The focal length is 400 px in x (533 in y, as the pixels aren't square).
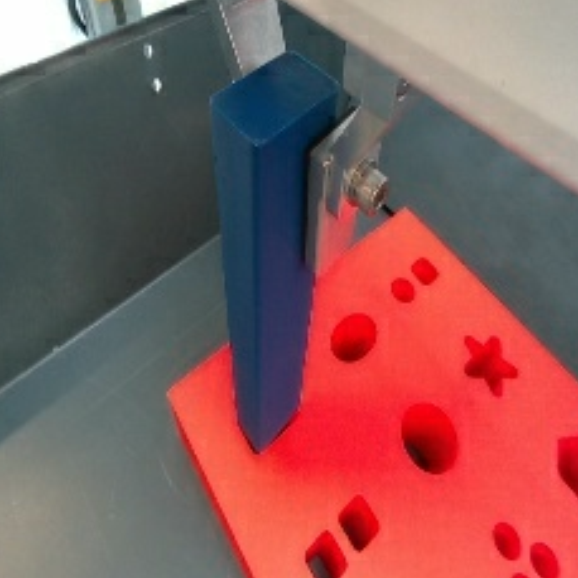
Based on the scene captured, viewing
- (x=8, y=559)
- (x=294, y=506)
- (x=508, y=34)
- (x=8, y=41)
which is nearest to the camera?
(x=508, y=34)

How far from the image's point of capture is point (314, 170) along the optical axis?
4.62 inches

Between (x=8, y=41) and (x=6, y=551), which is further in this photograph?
(x=8, y=41)

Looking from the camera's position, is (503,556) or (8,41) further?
(8,41)

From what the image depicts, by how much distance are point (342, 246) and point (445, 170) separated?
285 millimetres

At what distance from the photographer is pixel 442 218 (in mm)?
382

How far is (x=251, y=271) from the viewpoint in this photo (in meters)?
0.134

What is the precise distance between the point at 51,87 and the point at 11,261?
9.6 cm

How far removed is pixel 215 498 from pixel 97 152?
0.674 ft

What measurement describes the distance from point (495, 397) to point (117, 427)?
0.880 feet

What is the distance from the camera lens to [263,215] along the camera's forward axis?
0.387ft

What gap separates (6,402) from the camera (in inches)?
11.49

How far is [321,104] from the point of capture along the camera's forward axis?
4.35 inches

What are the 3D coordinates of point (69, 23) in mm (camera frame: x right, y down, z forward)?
(-186, -169, 330)

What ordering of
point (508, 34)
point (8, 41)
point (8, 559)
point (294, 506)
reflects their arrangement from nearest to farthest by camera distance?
point (508, 34) → point (294, 506) → point (8, 559) → point (8, 41)

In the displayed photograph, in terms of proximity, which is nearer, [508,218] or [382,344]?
[382,344]

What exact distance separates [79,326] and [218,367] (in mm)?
142

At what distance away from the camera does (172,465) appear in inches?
10.95

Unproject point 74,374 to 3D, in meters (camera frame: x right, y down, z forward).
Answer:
(-0.170, 0.051, 0.306)

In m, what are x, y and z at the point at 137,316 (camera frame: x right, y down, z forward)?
(-0.130, 0.018, 0.335)

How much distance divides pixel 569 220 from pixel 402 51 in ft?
1.063

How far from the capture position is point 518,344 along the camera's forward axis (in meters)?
0.284

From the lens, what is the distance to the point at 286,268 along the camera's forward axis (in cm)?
14.2
